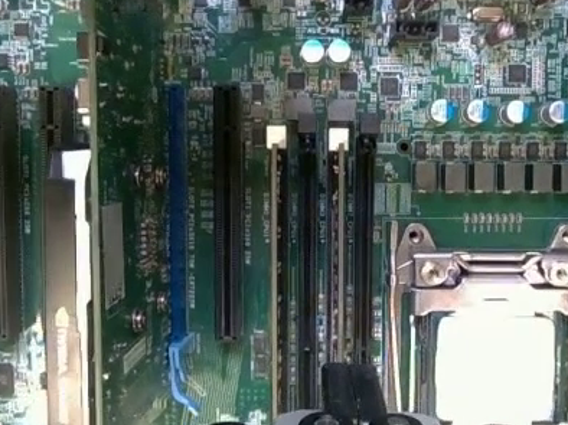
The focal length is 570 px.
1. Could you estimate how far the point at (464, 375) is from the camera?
Roughly 20.1 cm.
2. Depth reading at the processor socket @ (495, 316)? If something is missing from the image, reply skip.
Roughly 20.0 cm.
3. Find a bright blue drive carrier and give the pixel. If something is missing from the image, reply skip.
skip
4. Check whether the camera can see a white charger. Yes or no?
No.
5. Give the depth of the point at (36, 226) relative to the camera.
Roughly 21.0 cm.
